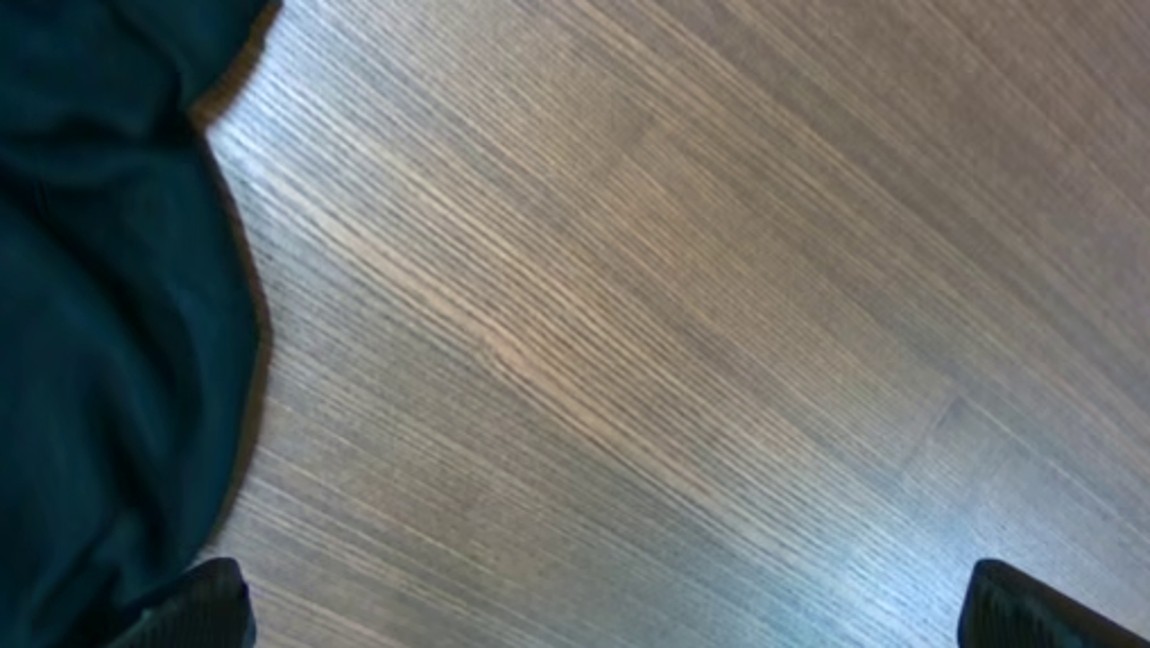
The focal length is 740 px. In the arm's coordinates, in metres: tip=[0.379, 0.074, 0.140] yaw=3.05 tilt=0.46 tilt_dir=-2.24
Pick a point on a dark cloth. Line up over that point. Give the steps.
Dark cloth: pixel (75, 338)
Spot straight below the gripper: (487, 404)
Gap right in the picture ≈ -0.112 m
Gap up in the picture ≈ 0.025 m
Picture right, in the arm's axes = (cos(yaw), sin(yaw)) = (cos(3.05), sin(3.05)) = (-0.996, 0.091)
Picture up, in the arm's axes = (-sin(yaw), cos(yaw)) = (-0.091, -0.996)
Move = gap right × picture right + gap up × picture up = -0.112 × (-0.996, 0.091) + 0.025 × (-0.091, -0.996) = (0.109, -0.035) m
Goal = tip + move = (0.379, 0.074) + (0.109, -0.035) = (0.488, 0.039) m
Length of the move = √(0.109² + (-0.035)²) = 0.114 m
Already lined up (within 0.02 m)? 0.114 ≥ 0.02, so no
